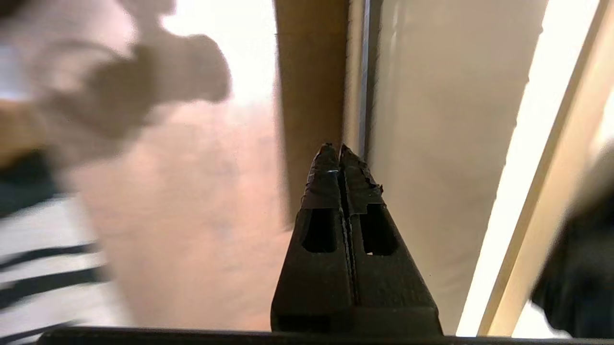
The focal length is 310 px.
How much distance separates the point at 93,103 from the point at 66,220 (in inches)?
8.42

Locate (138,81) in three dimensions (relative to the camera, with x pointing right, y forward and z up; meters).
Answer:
(-0.258, 0.471, 0.140)

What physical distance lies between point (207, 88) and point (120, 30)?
0.458 feet

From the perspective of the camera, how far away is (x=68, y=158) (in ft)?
1.60

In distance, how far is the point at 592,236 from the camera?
0.557ft

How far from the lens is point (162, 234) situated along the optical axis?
0.59m

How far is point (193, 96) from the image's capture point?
50.0 cm

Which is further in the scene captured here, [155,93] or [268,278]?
[268,278]

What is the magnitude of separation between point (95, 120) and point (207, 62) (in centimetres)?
19.5

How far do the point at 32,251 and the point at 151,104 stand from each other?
33.6cm

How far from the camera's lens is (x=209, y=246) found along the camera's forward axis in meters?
0.63

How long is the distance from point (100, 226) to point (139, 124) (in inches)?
8.12

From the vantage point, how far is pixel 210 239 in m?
0.62

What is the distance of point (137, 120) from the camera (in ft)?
1.62

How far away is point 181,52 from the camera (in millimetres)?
470

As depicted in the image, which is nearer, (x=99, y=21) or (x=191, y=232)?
(x=99, y=21)

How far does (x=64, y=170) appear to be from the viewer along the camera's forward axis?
19.41 inches

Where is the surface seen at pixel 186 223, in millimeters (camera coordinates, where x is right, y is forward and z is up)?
(-233, 592, -96)

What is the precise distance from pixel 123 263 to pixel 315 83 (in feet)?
1.63

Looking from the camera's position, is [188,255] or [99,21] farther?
[188,255]

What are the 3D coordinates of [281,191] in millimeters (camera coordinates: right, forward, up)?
(-52, 620, -36)
